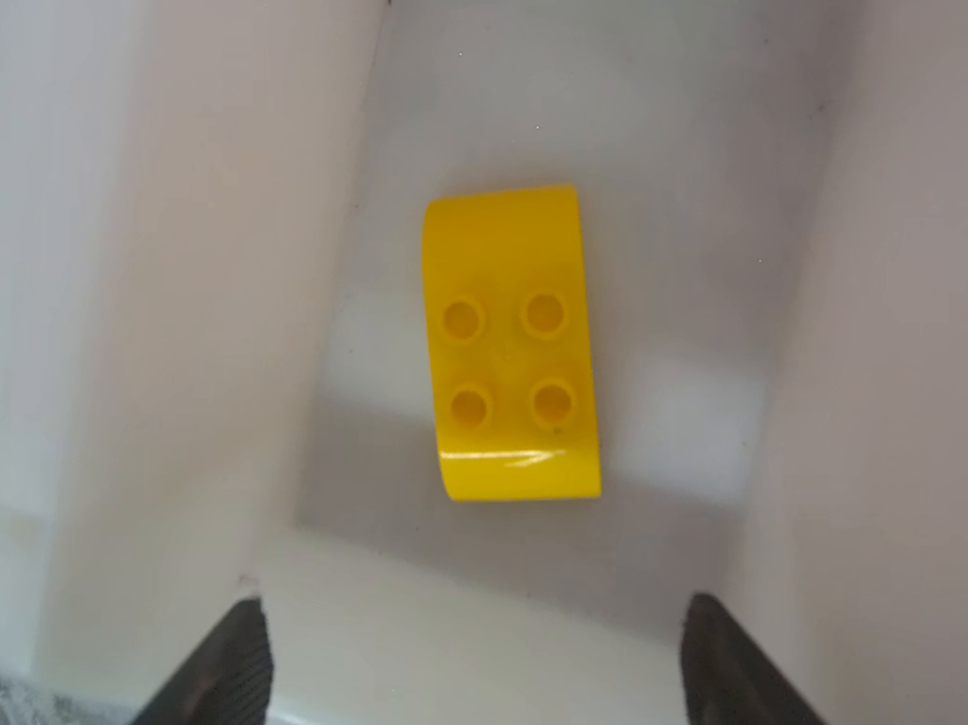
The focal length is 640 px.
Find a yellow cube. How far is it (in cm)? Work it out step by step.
Pixel: (499, 243)
Endpoints: (430, 353), (589, 340)
Apparent size = sqrt((589 - 430)^2 + (353 - 340)^2) = 160 px
Actual size: about 3.1 cm
Depth = focal length * actual size / apparent size = 640 * 3.1 / 160 = 12.4 cm
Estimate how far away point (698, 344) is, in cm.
13.7
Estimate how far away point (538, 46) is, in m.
0.140
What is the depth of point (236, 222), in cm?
10.1
